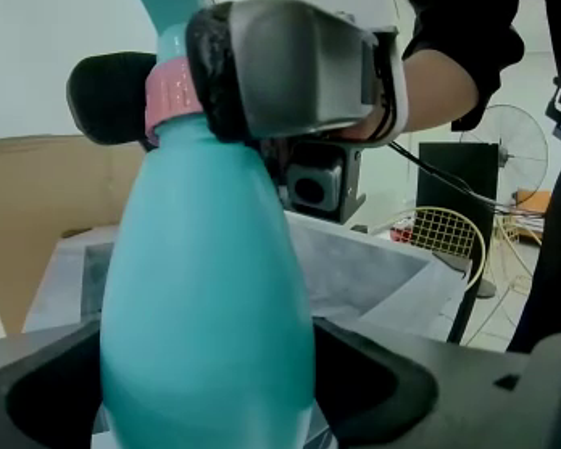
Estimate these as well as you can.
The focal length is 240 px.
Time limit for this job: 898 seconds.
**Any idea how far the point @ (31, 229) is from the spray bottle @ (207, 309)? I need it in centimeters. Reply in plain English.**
Measured point to point, the point @ (31, 229) and the spray bottle @ (207, 309) are 56.0 centimeters apart.

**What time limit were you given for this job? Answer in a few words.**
898 seconds

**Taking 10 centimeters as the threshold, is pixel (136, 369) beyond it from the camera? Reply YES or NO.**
NO

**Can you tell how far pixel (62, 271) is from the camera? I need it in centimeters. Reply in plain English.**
Pixel (62, 271) sits 23.4 centimeters from the camera.

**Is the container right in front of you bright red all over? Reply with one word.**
No

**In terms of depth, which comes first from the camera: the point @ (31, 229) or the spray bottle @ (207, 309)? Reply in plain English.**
Out of the point @ (31, 229) and the spray bottle @ (207, 309), closest to the camera is the spray bottle.

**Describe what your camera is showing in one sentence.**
A teal bottle with a pink collar is held up close between dark gripper pads, with another gripper-like device, a grey box, a fan and a yellow racket-like item behind it.

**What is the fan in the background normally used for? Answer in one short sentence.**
It is used to move air and keep people cool.

